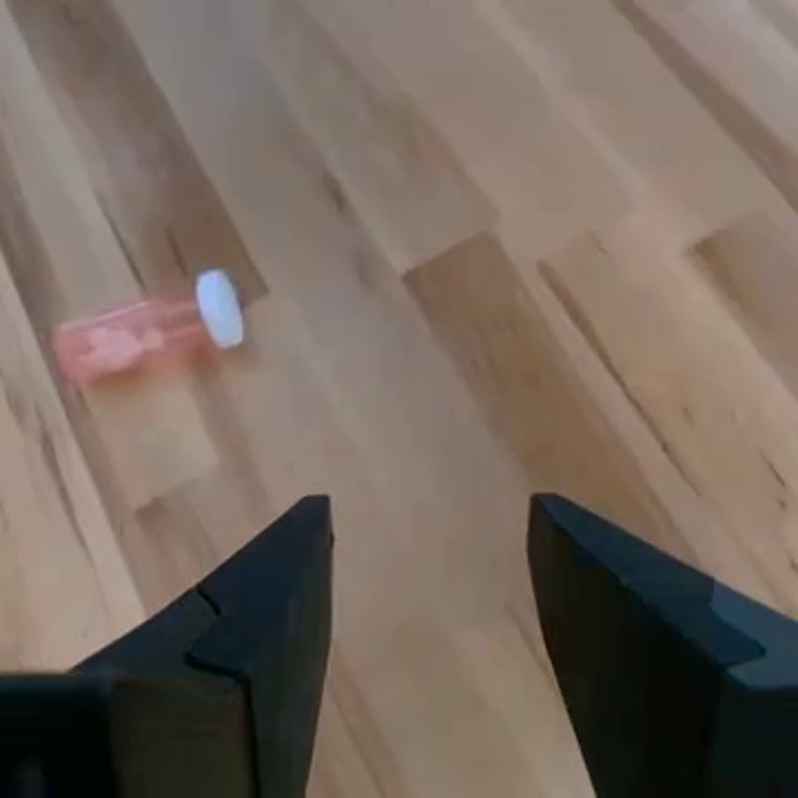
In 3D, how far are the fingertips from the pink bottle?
189 millimetres

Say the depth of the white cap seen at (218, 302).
250 millimetres

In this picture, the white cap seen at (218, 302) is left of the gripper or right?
Left

